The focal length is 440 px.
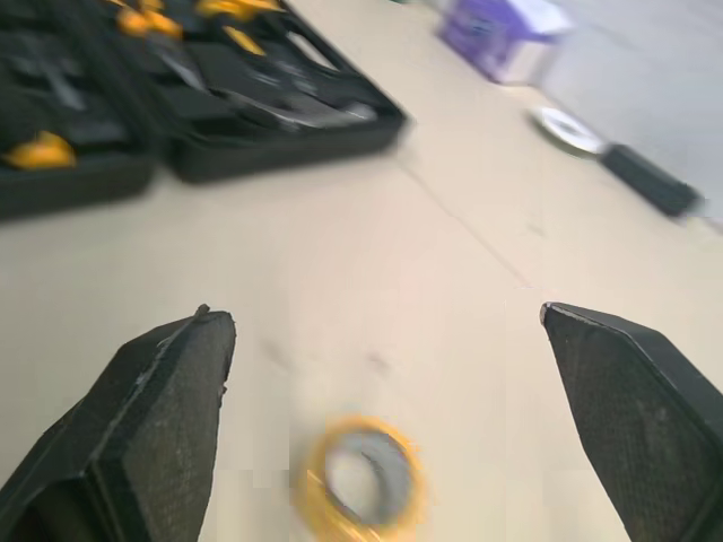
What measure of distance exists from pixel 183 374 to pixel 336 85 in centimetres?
31.0

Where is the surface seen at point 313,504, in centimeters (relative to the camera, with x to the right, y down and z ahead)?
(-1.7, 8.2, 15.5)

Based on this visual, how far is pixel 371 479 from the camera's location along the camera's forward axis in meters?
0.17

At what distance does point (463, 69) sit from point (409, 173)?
28.7 centimetres

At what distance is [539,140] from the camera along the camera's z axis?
1.641 feet

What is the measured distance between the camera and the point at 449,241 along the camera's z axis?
305 mm

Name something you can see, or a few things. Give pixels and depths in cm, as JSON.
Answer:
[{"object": "tape roll", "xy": [358, 489], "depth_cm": 16.7}]

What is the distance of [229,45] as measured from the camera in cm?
31.2

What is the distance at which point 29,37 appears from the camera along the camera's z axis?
24.7 cm

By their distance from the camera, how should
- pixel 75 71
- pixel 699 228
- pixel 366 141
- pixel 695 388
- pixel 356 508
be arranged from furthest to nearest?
pixel 699 228 → pixel 366 141 → pixel 75 71 → pixel 356 508 → pixel 695 388

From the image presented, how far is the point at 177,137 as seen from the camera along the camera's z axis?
9.01 inches

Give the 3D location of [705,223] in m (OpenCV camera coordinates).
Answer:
(0.422, -0.060, 0.538)

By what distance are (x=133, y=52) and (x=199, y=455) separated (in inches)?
10.55

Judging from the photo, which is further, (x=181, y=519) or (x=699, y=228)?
(x=699, y=228)

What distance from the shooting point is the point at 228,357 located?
0.321 ft

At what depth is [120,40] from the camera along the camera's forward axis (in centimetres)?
26.5

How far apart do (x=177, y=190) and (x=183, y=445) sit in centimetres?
19.5

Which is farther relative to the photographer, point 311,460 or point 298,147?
point 298,147
